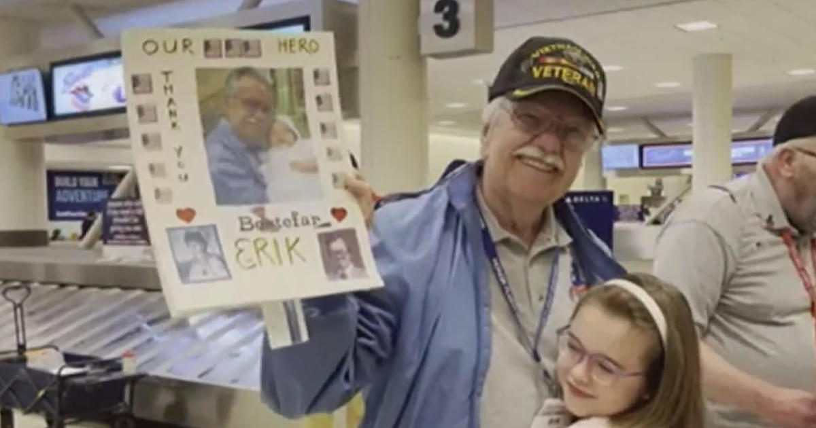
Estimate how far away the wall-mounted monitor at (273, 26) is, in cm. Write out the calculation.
Edge pixels: (243, 28), (310, 21)
Real size ≈ 39.0 cm
Size in pixels = sqrt((310 - 243)^2 + (28 - 21)^2) = 67 px
Focal length ≈ 950 px
Depth = focal length * real size / size in pixels = 950 * 39.0 / 67 = 553.0 cm
